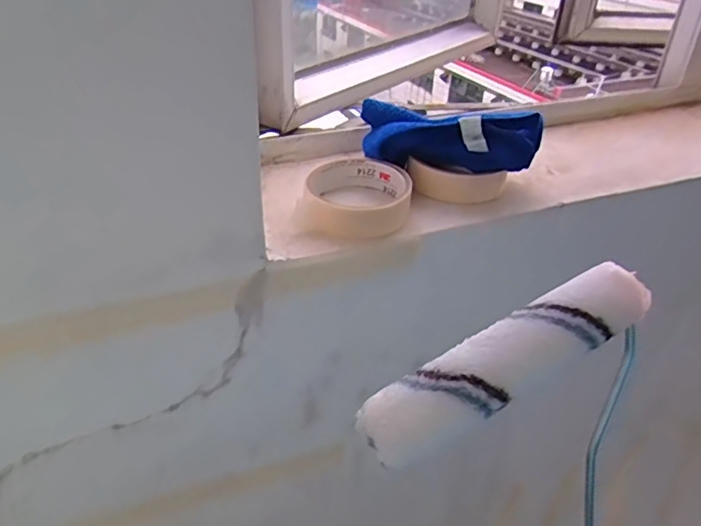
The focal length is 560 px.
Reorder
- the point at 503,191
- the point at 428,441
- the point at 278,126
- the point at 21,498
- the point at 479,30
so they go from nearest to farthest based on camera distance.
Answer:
the point at 428,441 < the point at 21,498 < the point at 503,191 < the point at 278,126 < the point at 479,30

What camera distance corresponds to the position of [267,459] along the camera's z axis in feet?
1.644

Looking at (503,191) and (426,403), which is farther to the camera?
(503,191)

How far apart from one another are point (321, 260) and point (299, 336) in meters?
0.076

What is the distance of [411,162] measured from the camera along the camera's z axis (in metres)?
0.479

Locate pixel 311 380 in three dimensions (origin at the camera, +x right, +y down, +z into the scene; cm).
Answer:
(-3.2, 9.7, 47.1)

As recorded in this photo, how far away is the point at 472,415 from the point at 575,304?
0.074 m

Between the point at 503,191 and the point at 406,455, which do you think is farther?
the point at 503,191

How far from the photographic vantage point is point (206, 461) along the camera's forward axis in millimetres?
478

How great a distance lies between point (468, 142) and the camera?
45.0 centimetres

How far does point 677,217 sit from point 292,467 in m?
0.445

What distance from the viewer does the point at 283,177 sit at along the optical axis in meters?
0.495

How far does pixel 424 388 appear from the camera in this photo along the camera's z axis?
0.838 feet

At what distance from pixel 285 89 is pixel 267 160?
0.231 feet

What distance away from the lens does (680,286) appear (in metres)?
0.659

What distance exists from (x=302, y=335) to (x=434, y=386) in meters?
0.203

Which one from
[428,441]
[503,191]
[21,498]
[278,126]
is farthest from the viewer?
[278,126]

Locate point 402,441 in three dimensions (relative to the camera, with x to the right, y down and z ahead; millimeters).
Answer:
(22, 77, 247)

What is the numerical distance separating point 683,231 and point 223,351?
1.571ft

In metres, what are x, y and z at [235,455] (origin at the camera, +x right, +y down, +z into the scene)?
(-0.100, 0.167, 0.489)

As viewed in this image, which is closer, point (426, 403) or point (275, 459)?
point (426, 403)

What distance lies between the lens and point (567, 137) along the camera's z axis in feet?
1.975

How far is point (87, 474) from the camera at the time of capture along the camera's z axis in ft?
1.387
